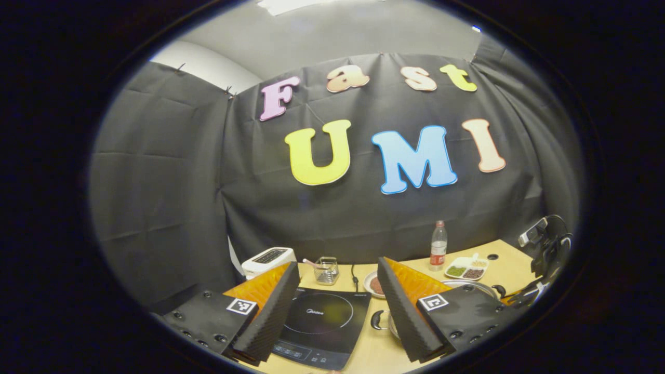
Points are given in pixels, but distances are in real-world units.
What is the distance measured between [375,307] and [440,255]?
0.323 meters

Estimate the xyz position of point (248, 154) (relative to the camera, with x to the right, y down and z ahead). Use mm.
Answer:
(-536, -256, 937)

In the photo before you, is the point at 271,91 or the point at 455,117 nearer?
the point at 455,117

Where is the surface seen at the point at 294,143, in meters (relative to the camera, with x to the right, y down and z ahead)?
(-0.209, -0.287, 0.858)

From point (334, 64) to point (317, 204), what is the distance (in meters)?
1.106

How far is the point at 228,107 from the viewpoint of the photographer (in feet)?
3.518

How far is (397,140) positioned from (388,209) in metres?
0.377

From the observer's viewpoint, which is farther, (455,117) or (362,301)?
(455,117)

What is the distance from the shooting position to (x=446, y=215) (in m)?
0.632

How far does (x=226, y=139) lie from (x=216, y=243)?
2.737 ft

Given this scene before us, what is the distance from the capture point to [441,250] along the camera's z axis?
19.26 inches

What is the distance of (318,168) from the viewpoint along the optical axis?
812 mm

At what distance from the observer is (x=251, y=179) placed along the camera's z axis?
0.908 metres

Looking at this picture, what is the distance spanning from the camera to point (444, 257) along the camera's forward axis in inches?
19.38

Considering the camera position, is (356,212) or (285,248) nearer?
(285,248)

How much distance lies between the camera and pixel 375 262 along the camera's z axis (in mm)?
715

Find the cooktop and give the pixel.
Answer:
(319,322)

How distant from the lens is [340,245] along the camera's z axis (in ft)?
2.517
